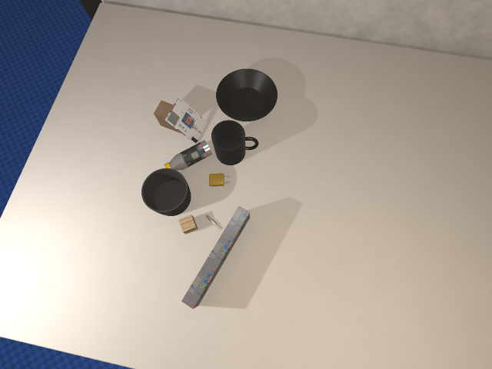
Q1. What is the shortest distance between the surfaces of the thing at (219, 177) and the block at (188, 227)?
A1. Approximately 97 millimeters.

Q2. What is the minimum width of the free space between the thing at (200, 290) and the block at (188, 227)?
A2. Approximately 75 millimeters.

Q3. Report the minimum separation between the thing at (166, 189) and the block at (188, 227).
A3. Approximately 19 millimeters.

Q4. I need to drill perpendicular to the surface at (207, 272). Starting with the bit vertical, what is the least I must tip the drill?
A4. Approximately 0°.

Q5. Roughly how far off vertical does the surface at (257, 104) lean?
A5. Approximately 90°.

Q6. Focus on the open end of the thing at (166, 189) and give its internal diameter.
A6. Approximately 111 millimeters.

